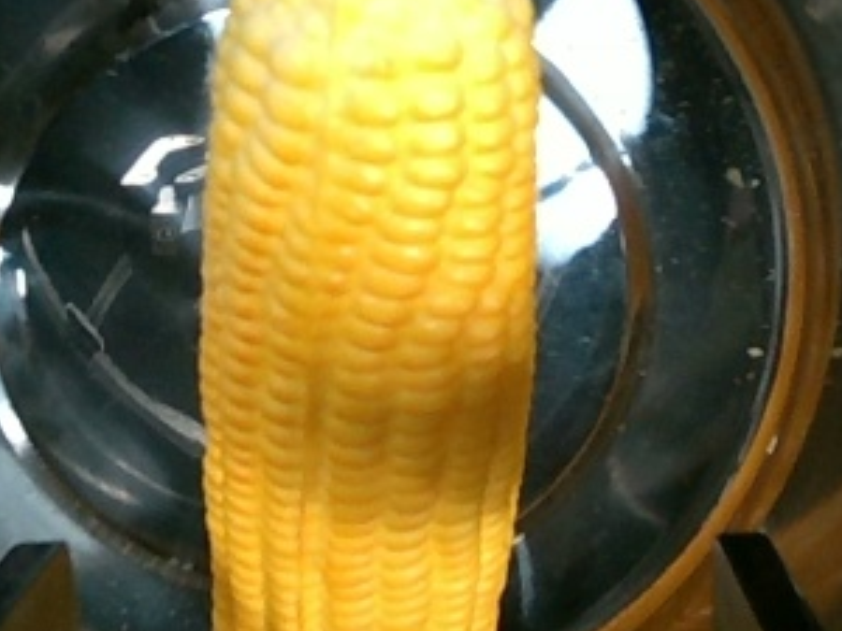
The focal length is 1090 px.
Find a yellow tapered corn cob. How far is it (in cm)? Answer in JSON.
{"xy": [371, 158], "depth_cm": 12.8}
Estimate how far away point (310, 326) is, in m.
0.142
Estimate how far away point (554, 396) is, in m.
0.230
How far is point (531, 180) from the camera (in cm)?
14.0
